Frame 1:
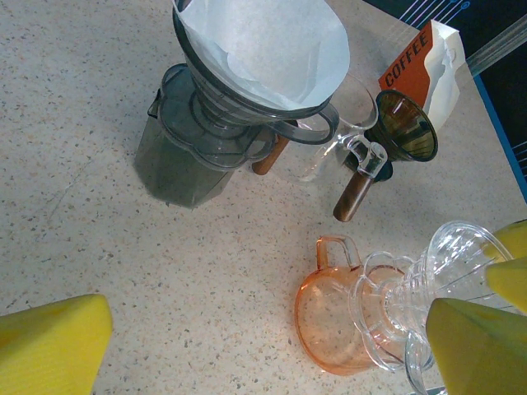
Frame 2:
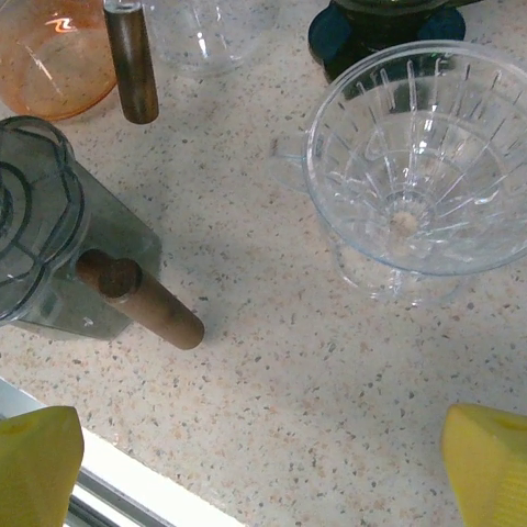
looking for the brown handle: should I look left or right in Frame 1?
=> Right.
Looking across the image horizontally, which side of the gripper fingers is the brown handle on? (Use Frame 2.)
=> Left.
